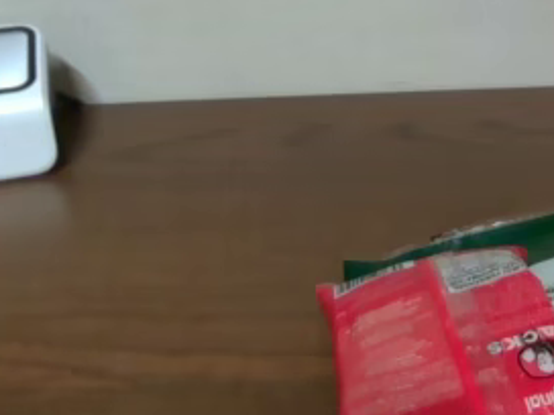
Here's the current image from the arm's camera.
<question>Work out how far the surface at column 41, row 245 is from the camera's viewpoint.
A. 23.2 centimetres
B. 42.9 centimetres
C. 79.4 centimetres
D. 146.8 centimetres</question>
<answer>B</answer>
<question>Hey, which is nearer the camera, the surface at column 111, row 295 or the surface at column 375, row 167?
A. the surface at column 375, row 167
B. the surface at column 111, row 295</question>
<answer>B</answer>
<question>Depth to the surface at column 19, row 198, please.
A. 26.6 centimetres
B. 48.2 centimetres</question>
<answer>B</answer>
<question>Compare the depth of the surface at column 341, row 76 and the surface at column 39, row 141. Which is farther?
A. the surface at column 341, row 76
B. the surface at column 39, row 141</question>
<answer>A</answer>
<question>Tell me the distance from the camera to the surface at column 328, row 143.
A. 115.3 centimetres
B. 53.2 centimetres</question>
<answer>B</answer>
